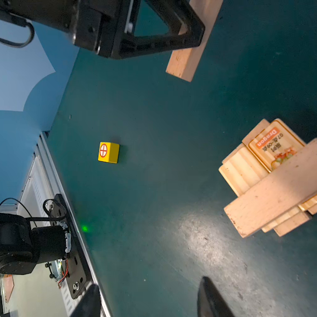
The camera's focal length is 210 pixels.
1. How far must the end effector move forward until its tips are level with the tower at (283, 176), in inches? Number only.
2.4
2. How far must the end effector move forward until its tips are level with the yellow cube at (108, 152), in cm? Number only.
24.7
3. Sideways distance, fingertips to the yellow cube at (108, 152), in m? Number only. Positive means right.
-0.045
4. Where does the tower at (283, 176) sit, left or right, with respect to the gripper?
right
